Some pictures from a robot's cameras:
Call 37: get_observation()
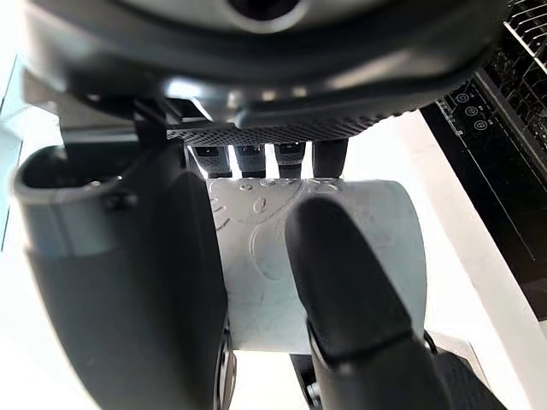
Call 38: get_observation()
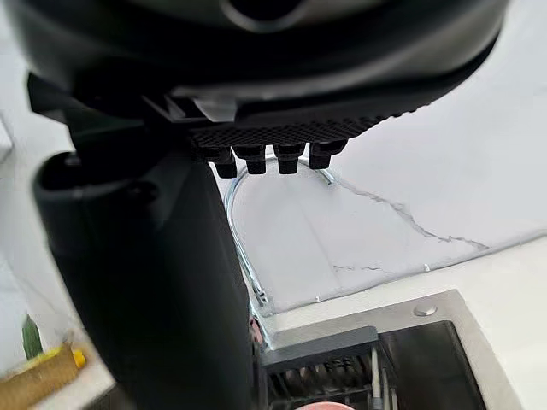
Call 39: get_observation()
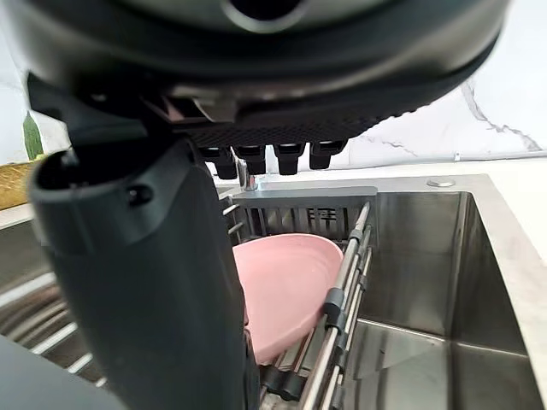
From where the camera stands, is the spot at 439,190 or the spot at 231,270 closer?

the spot at 231,270

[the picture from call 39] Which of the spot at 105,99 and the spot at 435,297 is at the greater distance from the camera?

the spot at 435,297

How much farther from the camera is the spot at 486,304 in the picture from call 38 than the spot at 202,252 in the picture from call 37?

26.2 centimeters

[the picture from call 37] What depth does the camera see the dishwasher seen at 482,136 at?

33.6 centimeters

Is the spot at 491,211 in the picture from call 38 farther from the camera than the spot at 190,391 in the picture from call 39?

yes

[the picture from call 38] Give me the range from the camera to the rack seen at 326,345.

37.6 centimeters

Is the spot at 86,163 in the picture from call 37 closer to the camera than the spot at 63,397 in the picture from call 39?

yes

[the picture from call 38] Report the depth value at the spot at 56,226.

4.4 centimeters

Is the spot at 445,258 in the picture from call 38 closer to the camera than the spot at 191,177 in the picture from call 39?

no

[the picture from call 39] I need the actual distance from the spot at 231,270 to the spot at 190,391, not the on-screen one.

3.1 centimeters

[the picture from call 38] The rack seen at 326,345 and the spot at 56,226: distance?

39.9 centimeters

